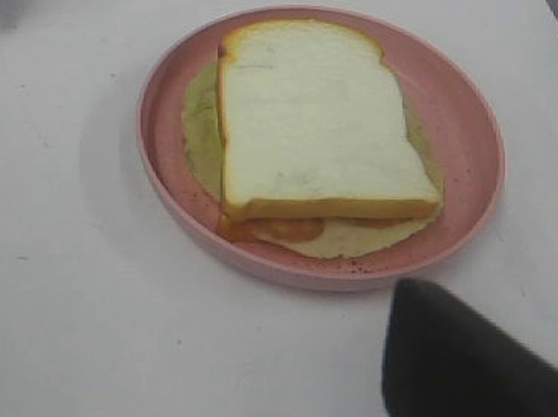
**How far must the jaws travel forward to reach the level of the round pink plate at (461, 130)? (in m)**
0.32 m

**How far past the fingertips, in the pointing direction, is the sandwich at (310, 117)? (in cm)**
29 cm

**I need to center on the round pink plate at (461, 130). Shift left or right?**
right

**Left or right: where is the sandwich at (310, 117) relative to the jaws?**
right

